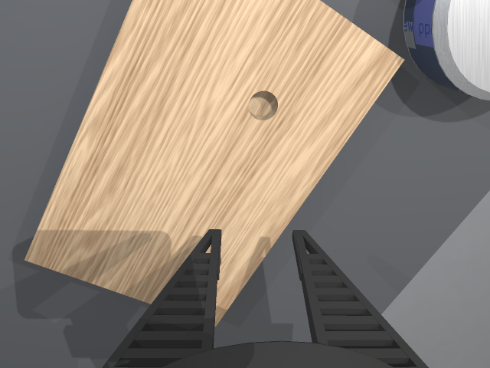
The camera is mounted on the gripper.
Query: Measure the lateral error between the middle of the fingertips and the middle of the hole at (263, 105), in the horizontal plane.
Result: 4.8cm
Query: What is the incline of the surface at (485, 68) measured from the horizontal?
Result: 0°
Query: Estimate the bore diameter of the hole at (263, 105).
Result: 1.5cm
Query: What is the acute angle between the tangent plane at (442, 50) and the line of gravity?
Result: 45°
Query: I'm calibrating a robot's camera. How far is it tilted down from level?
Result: 64°
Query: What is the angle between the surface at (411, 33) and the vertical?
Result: 0°
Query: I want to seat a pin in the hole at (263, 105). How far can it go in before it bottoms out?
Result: 0.8cm
